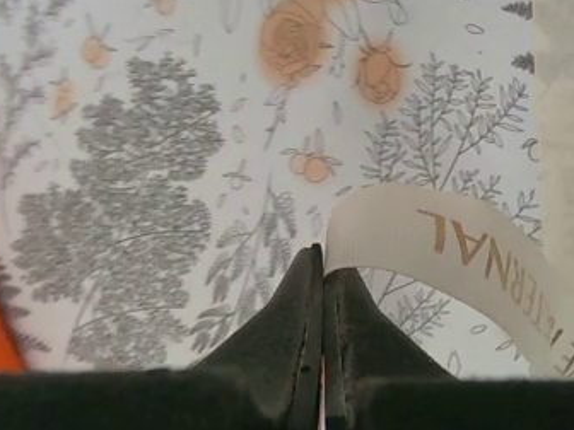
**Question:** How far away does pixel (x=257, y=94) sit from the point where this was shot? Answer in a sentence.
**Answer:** From where the picture was taken, pixel (x=257, y=94) is about 27.5 centimeters away.

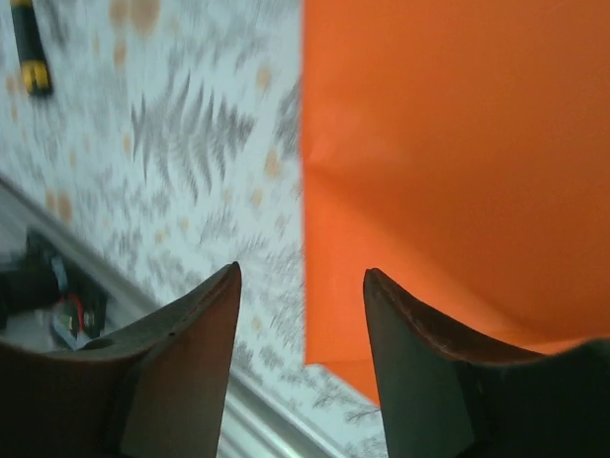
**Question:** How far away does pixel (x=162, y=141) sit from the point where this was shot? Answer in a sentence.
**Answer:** From where the picture was taken, pixel (x=162, y=141) is about 33.5 centimeters away.

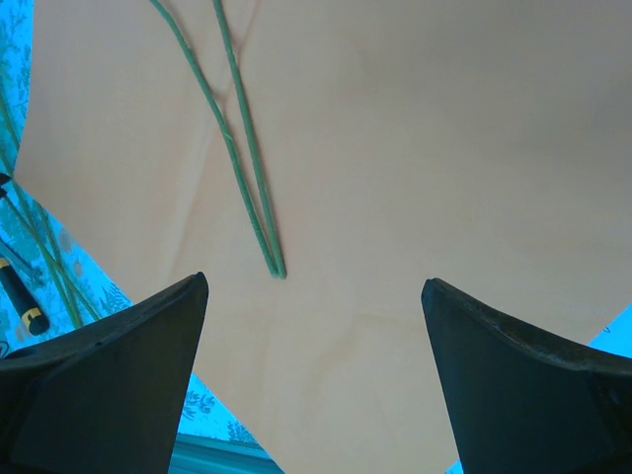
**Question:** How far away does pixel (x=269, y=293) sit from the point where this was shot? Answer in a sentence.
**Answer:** From where the picture was taken, pixel (x=269, y=293) is about 31.2 centimeters away.

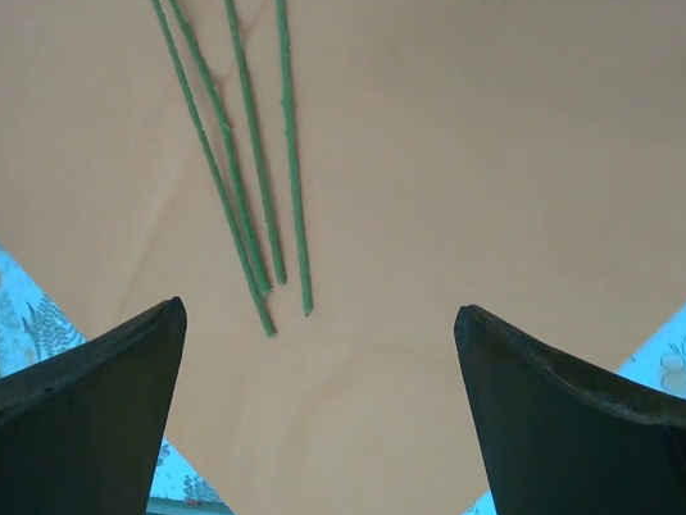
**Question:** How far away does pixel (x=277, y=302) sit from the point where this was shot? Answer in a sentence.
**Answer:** From where the picture was taken, pixel (x=277, y=302) is about 33.1 centimeters away.

